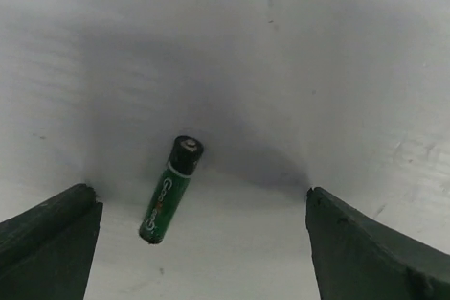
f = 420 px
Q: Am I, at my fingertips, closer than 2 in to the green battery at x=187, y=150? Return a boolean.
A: True
